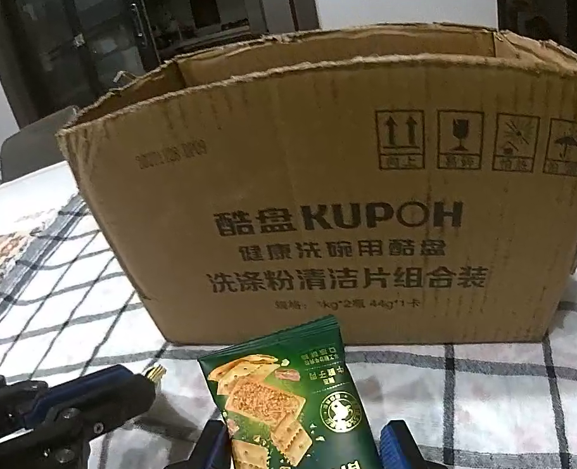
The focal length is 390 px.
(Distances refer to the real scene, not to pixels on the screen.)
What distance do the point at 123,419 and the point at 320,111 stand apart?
14.2cm

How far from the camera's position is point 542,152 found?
0.122 m

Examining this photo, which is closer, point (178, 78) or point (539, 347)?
point (539, 347)

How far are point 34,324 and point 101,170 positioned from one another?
22.7 cm

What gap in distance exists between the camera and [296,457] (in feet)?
0.330

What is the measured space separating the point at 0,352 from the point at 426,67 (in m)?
0.381

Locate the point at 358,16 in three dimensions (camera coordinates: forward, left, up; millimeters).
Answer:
(1161, -219, 753)

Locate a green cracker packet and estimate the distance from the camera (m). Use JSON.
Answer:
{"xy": [300, 446], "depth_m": 0.103}

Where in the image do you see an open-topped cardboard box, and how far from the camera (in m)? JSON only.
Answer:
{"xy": [338, 205], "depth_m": 0.155}

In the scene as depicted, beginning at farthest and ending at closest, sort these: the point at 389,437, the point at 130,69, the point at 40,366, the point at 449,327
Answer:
1. the point at 130,69
2. the point at 40,366
3. the point at 449,327
4. the point at 389,437

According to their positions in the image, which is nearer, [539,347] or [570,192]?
[570,192]

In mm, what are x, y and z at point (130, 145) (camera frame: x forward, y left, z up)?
(151, 65, 39)

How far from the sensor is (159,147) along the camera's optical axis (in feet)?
0.492

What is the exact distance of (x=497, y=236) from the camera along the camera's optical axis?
148 mm

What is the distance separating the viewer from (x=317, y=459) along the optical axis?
0.328ft

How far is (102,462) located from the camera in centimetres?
17.4

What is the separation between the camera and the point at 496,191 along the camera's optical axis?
13.6cm

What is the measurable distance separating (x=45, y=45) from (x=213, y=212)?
2.030 m

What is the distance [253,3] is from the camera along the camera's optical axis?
56.36 inches
